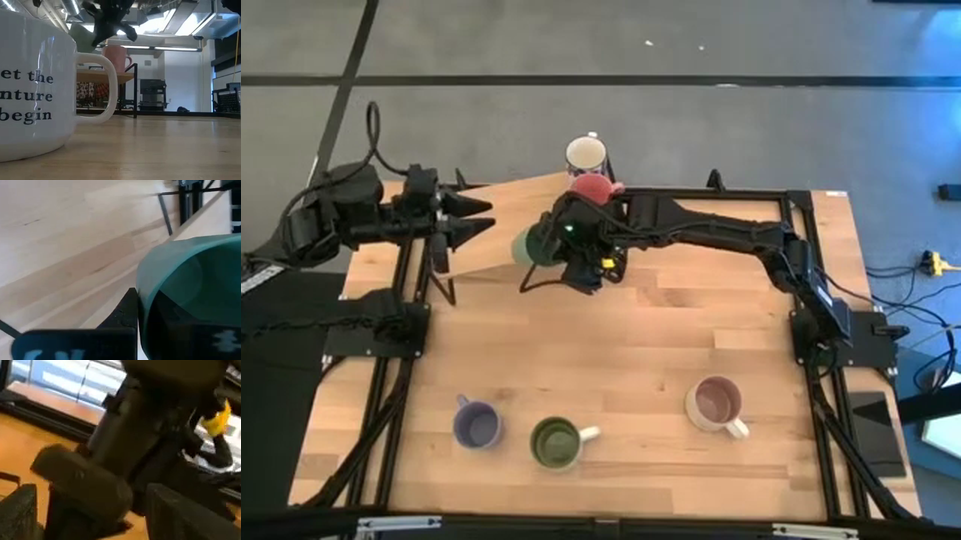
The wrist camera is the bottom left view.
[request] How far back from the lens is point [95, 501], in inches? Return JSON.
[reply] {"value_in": 8.1}
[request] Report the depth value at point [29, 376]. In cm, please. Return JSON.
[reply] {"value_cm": 288.0}
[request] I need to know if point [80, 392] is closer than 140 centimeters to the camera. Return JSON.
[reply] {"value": false}
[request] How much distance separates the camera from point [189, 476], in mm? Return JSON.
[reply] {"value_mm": 279}
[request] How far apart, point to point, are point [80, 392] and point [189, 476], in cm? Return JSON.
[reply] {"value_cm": 274.7}
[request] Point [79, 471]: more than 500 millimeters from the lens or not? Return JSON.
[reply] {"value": false}
